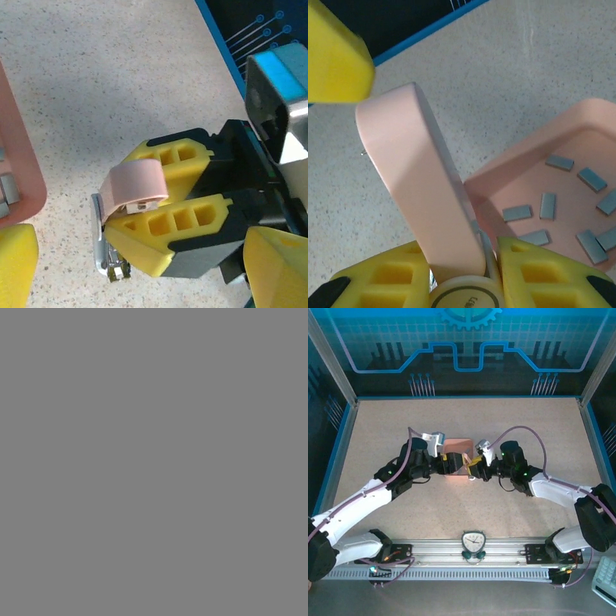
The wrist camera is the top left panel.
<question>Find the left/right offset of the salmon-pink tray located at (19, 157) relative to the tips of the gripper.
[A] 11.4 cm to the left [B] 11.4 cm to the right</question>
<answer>A</answer>
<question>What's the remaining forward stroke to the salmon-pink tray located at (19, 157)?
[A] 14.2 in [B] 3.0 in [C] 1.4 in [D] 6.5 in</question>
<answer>D</answer>
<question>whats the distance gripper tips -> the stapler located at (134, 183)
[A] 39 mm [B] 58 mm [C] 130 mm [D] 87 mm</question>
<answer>A</answer>
